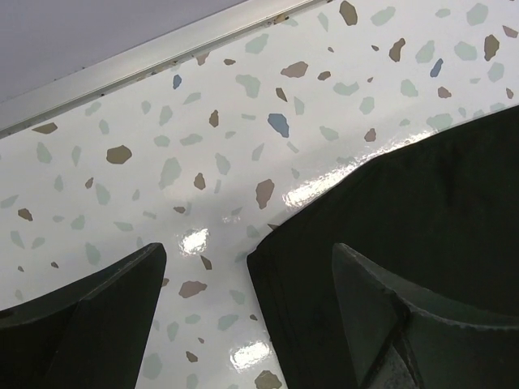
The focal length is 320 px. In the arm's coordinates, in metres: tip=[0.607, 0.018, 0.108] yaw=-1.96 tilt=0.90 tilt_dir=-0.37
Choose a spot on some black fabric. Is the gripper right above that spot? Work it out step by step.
Black fabric: at (430, 210)
Going straight down, the gripper lands at: (255, 237)
Offset right in the picture: about 0.131 m
Offset up in the picture: about 0.020 m
Picture right, in the arm's axes = (cos(yaw), sin(yaw)) = (cos(-1.96), sin(-1.96)) = (-0.379, -0.925)
Picture up, in the arm's axes = (-sin(yaw), cos(yaw)) = (0.925, -0.379)
Move = offset right * picture right + offset up * picture up = 0.131 * (-0.379, -0.925) + 0.020 * (0.925, -0.379) = (-0.031, -0.129) m
New position = tip + move = (0.607, 0.018) + (-0.031, -0.129) = (0.576, -0.111) m
Length of the move = sqrt((-0.031)^2 + (-0.129)^2) = 0.133 m
Lined up (within 0.02 m)? 0.133 >= 0.02, so no
